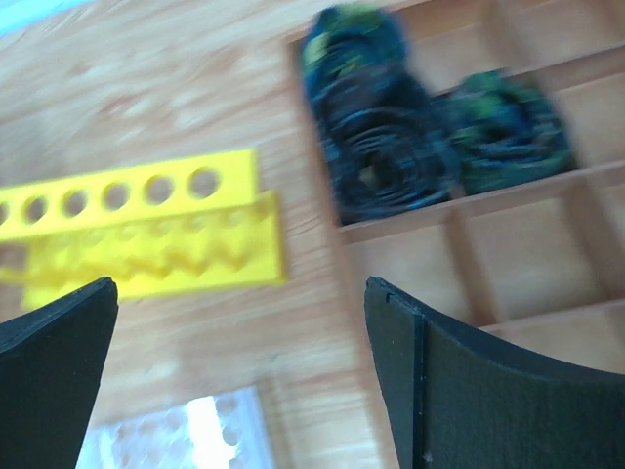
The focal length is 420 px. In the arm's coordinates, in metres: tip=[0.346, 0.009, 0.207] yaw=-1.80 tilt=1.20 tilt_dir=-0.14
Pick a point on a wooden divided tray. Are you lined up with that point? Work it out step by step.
Wooden divided tray: at (538, 259)
Where the gripper would land if lowered vertically: (300, 333)
Error right in the picture: about 0.175 m
Error up in the picture: about 0.049 m
Picture right, in the arm's axes = (cos(yaw), sin(yaw)) = (cos(-1.80), sin(-1.80)) = (-0.227, -0.974)
Picture up, in the arm's axes = (-sin(yaw), cos(yaw)) = (0.974, -0.227)
Move = error right * picture right + error up * picture up = 0.175 * (-0.227, -0.974) + 0.049 * (0.974, -0.227) = (0.008, -0.182) m
New position = tip + move = (0.346, 0.009) + (0.008, -0.182) = (0.354, -0.173) m
Distance to move = sqrt(0.008^2 + (-0.182)^2) = 0.182 m
Lined up (within 0.02 m)? 0.182 >= 0.02, so no
